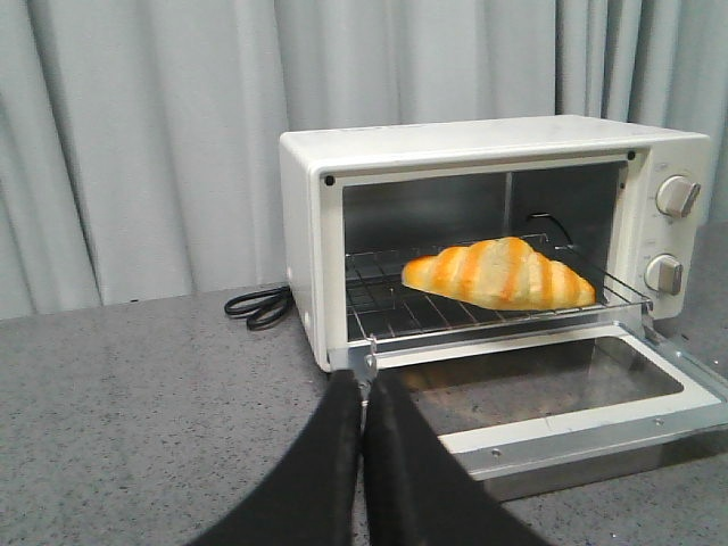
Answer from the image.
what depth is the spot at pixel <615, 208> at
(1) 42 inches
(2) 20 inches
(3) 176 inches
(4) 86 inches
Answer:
2
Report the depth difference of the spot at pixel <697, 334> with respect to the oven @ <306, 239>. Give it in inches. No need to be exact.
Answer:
4 inches.
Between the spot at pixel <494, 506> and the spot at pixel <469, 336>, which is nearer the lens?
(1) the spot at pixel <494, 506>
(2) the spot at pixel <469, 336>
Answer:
1
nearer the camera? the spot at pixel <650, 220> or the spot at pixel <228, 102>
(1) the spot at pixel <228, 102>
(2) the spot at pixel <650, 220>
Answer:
2
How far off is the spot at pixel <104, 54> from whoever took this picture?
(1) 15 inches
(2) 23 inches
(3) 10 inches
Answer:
2
